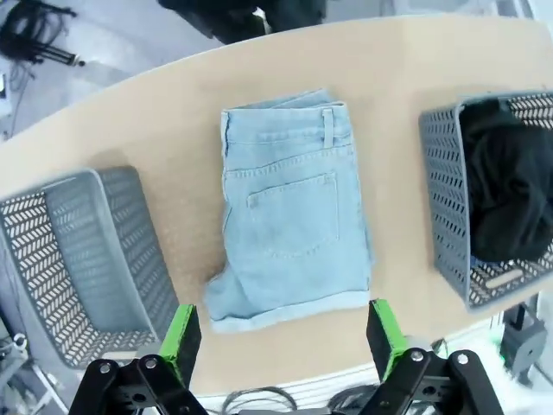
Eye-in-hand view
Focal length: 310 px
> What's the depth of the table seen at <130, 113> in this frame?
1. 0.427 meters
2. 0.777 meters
1
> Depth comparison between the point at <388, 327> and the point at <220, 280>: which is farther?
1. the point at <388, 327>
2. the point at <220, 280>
2
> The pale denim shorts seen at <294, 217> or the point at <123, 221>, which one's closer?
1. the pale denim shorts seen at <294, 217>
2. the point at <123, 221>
2
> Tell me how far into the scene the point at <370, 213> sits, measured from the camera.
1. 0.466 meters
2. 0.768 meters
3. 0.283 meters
1
